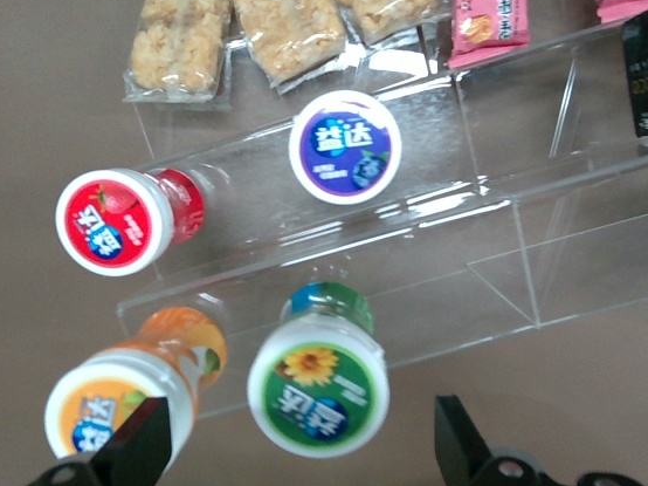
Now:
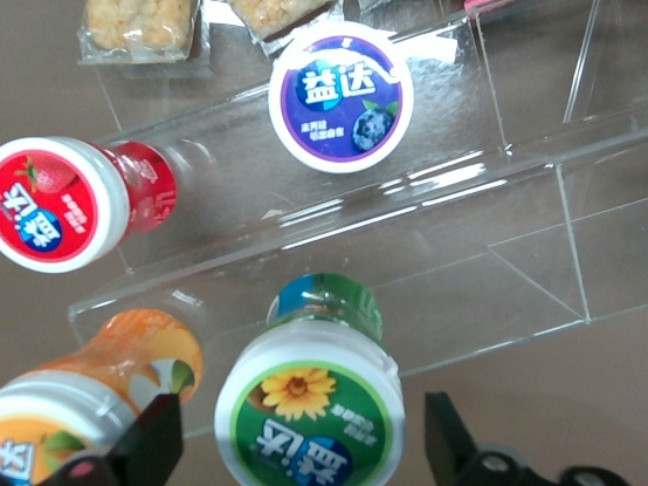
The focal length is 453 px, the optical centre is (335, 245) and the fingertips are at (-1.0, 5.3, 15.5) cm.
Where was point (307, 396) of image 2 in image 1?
[317, 368]
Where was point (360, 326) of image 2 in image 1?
[356, 321]
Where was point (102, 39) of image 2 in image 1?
[143, 80]
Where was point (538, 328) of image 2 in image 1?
[498, 331]
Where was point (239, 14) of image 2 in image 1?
[259, 63]
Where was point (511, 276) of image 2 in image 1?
[478, 289]
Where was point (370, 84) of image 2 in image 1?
[367, 138]
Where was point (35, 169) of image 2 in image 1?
[105, 194]
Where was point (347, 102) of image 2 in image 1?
[350, 151]
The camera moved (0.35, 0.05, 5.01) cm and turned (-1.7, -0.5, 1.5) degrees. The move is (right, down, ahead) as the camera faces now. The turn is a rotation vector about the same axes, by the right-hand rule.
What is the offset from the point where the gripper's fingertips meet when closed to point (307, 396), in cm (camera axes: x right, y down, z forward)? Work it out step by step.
Same point in image 1: (317, 368)
Lens distortion: small
With the camera's turn undone = (317, 368) rotated by (1.7, 0.5, -1.5) degrees = (324, 354)
Parallax in y = 354 - 396 = -42 px
Pixels from centre = 354 - 245 = 109 px
Depth = (focal length * move down - pixels from centre * move ahead) / parallax = (453 * 0.05 - 109 * 5.01) / (-42) = (22.65 - 546.09) / (-42) = -523.44 / (-42) = 12.5 cm
Right of the camera = (x - centre x) * depth / focal length = (307 - 335) * 12.5 / 453 = -0.8 cm
Down from the camera = (y - centre y) * depth / focal length = (396 - 245) * 12.5 / 453 = 4.2 cm
From the fingertips = (right, down, depth) - fingertips = (-0.8, 4.2, 12.5) - (-1.0, 5.3, 15.5) = (0.2, -1.1, -3.0) cm
Between the fingers? maybe
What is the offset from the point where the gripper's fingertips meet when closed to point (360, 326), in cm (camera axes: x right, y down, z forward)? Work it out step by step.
Same point in image 1: (356, 321)
Lens distortion: small
With the camera's turn undone = (356, 321) rotated by (1.7, 0.5, -1.5) degrees = (362, 307)
Parallax in y = 307 - 326 = -19 px
Pixels from centre = 307 - 245 = 62 px
Depth = (focal length * move down - pixels from centre * move ahead) / parallax = (453 * 0.05 - 62 * 5.01) / (-19) = (22.65 - 310.62) / (-19) = -287.97 / (-19) = 15.2 cm
Right of the camera = (x - centre x) * depth / focal length = (360 - 335) * 15.2 / 453 = 0.8 cm
Down from the camera = (y - centre y) * depth / focal length = (326 - 245) * 15.2 / 453 = 2.7 cm
From the fingertips = (right, down, depth) - fingertips = (0.8, 2.7, 15.2) - (-1.0, 5.3, 15.5) = (1.8, -2.6, -0.3) cm
Between the fingers? no
